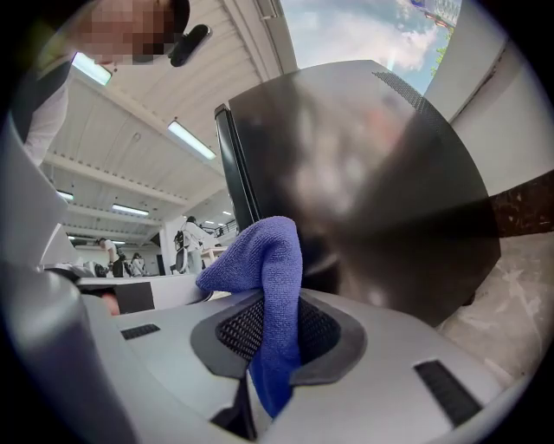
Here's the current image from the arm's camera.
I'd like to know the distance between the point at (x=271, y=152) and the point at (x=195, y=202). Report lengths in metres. 5.00m
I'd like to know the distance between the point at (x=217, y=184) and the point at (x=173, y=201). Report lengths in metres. 1.66m
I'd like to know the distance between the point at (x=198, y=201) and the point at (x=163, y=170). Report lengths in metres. 1.65m
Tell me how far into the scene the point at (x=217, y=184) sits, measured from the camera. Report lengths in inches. 152in
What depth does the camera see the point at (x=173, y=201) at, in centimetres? 362cm
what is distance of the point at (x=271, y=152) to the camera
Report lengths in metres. 0.16m
